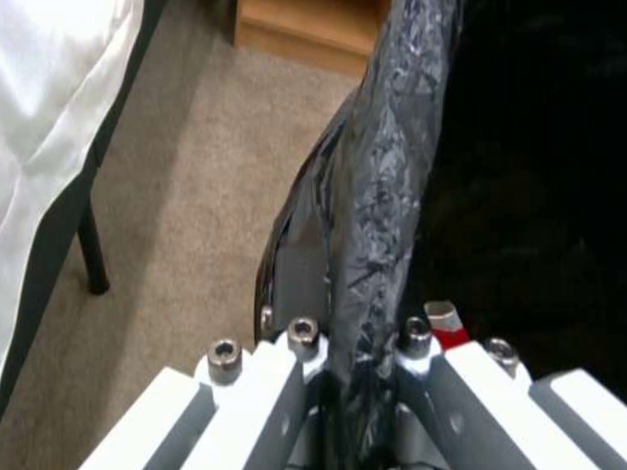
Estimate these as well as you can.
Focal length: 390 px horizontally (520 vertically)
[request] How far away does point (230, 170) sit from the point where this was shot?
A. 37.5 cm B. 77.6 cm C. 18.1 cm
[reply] B
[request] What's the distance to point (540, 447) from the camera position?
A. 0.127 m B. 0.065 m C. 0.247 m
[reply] B
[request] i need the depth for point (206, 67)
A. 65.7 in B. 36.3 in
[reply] B
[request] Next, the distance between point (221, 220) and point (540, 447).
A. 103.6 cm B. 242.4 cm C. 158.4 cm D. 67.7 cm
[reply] D
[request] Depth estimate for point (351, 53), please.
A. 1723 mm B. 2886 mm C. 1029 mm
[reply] C
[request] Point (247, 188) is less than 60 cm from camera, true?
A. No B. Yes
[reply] A
